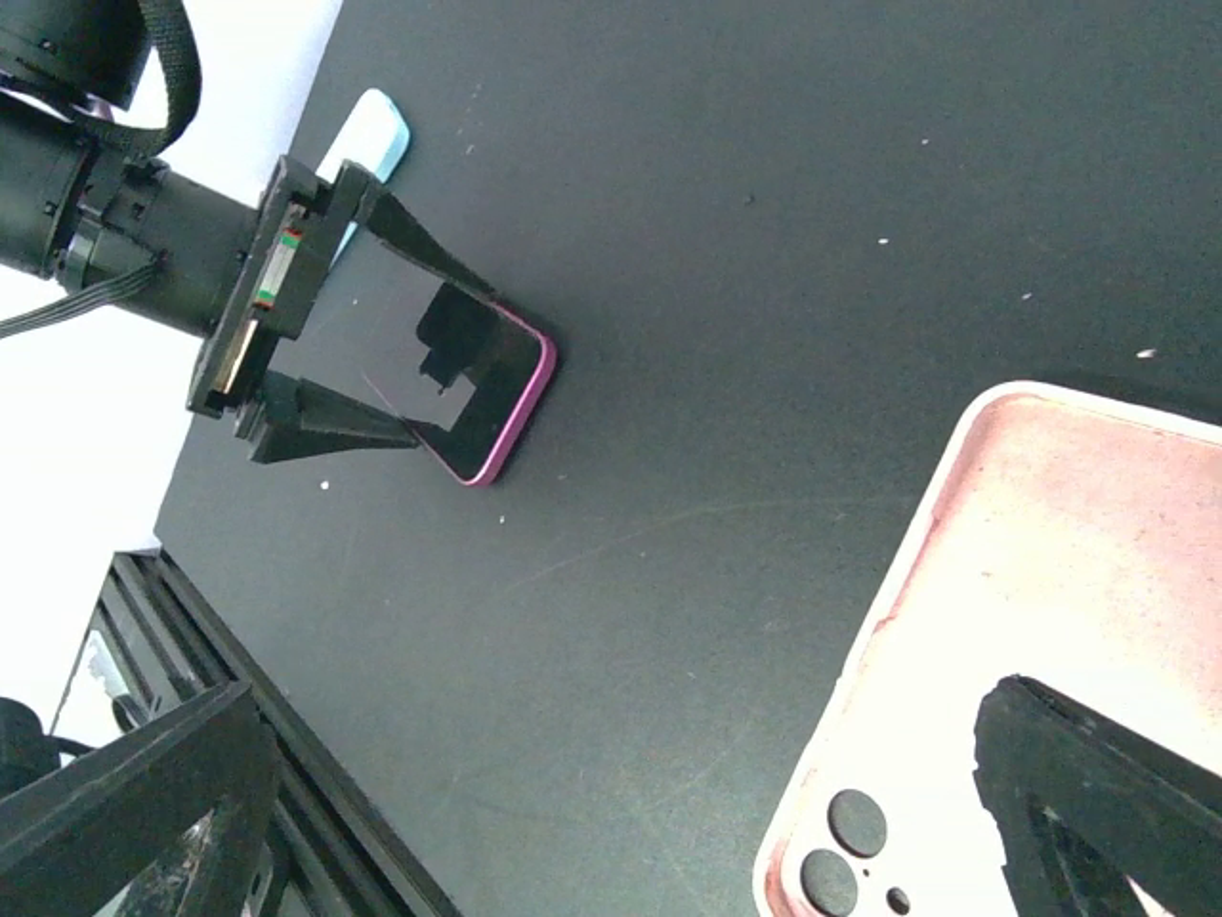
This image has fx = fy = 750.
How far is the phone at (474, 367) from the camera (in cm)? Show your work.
Physical span ≈ 7.3 cm
Endpoints: (430, 450), (507, 309)
Span in pixels = √((507 − 430)² + (450 − 309)²) = 161 px
Depth = focal length × physical span ÷ span in pixels = 750 × 7.3 ÷ 161 = 34.0 cm
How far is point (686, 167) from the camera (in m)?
0.288
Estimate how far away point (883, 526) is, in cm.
20.4
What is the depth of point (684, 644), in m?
0.237
